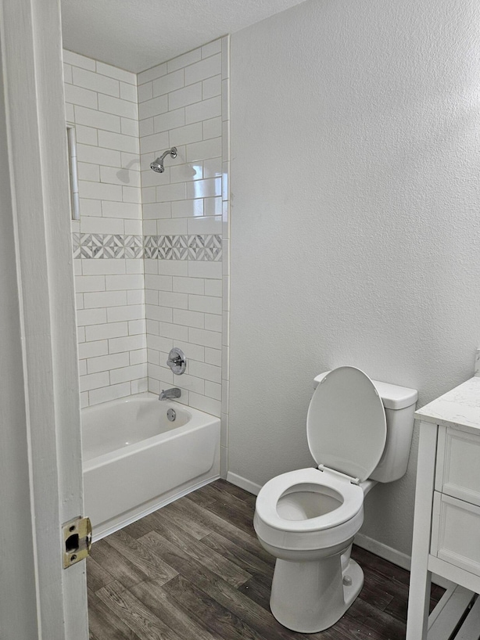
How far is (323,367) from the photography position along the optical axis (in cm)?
231

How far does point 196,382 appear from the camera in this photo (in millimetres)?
2994

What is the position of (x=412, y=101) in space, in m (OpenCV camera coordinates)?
(0.70, -0.89, 1.88)

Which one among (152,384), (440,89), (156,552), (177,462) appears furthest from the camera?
(152,384)

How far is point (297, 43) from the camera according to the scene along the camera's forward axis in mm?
2226

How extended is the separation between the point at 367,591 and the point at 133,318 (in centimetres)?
217

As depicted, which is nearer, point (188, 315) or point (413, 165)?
point (413, 165)

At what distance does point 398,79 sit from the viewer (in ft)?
6.26

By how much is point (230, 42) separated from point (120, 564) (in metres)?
2.72

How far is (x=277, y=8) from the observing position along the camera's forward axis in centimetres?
224

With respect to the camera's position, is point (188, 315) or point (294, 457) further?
point (188, 315)

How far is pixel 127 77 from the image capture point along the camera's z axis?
3.05 m

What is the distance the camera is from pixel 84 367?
3.00 metres

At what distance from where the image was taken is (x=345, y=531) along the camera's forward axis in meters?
1.68

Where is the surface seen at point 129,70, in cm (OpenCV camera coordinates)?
(-73, -164, 303)

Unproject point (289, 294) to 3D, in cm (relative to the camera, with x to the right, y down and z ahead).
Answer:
(26, -13, 240)

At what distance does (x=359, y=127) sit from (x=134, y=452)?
1.93m

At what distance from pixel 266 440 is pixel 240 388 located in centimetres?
33

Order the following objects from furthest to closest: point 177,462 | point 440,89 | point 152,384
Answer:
point 152,384
point 177,462
point 440,89

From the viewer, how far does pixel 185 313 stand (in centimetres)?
300

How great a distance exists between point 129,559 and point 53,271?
2.00 meters

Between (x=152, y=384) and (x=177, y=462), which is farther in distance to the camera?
(x=152, y=384)

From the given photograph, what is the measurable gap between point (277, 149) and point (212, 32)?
0.76 meters
